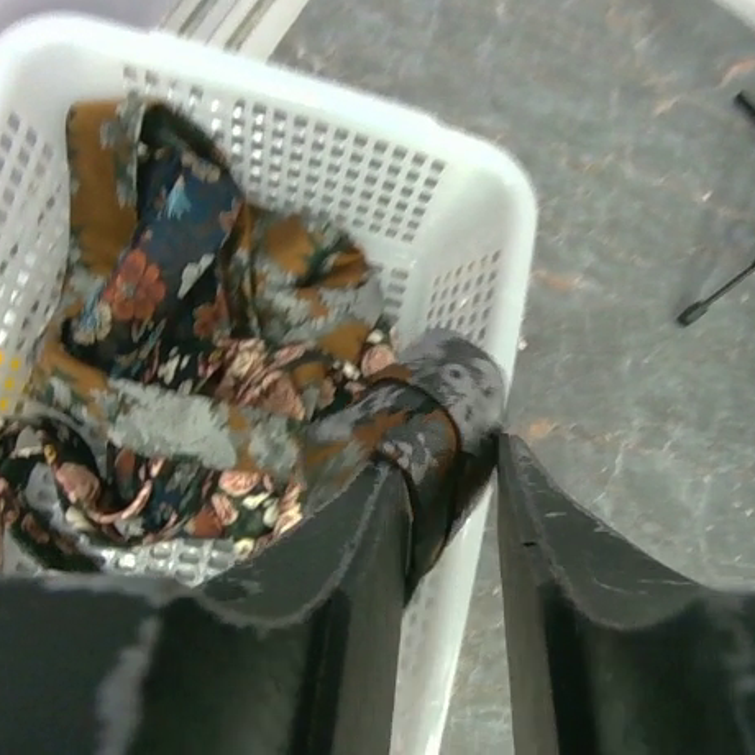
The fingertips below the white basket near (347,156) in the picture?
Yes
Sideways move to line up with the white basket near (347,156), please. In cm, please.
Left 5.7 centimetres
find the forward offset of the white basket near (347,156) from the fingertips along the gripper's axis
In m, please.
0.240 metres
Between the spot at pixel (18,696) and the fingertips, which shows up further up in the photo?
The fingertips
